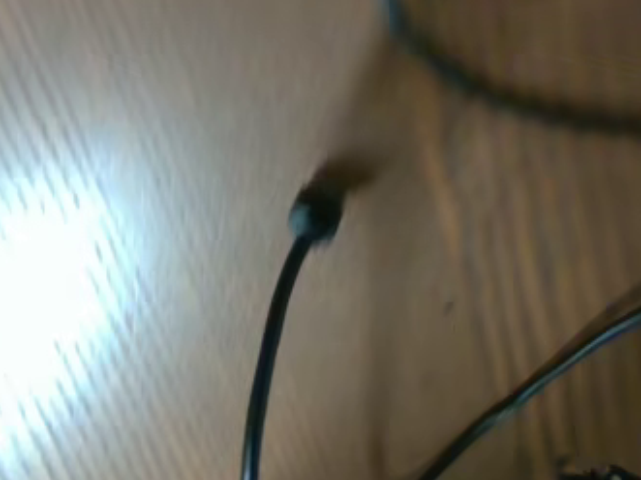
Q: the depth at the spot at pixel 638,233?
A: 21.5cm
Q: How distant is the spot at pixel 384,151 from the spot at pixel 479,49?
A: 4.1cm
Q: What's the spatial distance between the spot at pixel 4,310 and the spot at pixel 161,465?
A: 8.3cm
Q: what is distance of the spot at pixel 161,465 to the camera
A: 23.3cm
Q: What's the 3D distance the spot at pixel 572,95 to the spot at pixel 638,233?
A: 5.2cm
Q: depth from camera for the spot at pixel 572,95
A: 20.3cm
